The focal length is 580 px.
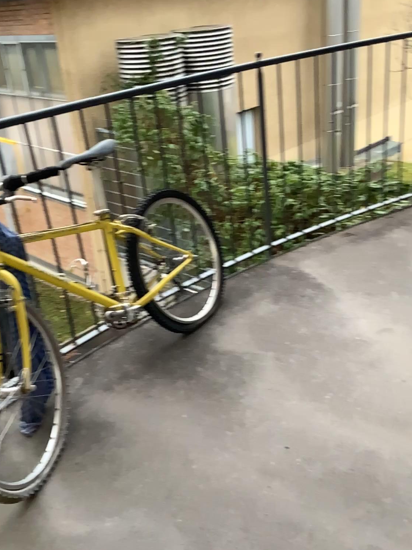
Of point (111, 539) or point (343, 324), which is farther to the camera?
point (343, 324)

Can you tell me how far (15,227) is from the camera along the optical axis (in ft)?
6.43

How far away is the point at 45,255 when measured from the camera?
6.84 feet

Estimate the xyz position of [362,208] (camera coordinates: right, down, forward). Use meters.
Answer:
(0.95, -0.40, 3.57)

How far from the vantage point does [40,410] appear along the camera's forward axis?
6.95ft

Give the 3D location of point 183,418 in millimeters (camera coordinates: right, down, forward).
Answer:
(-80, 503, 2070)

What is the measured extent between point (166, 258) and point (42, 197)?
0.72 metres

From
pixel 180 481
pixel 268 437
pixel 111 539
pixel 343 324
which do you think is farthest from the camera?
pixel 343 324

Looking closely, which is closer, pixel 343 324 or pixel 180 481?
pixel 180 481

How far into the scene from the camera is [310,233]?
334 cm

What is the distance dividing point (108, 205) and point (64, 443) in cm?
100

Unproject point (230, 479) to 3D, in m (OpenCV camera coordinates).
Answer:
(0.07, 0.62, 1.81)

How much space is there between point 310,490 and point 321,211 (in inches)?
79.4

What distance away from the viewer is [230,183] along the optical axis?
2.98m

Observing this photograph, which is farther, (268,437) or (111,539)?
(268,437)

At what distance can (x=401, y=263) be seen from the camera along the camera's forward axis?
3.01 m

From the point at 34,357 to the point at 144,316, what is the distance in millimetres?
681

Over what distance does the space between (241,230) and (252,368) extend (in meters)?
0.98

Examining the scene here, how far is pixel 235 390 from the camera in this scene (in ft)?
7.20

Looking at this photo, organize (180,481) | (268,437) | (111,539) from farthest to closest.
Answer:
(268,437)
(180,481)
(111,539)

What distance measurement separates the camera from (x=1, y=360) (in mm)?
2017

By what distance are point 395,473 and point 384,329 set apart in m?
0.80

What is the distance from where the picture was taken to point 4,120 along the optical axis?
199 cm
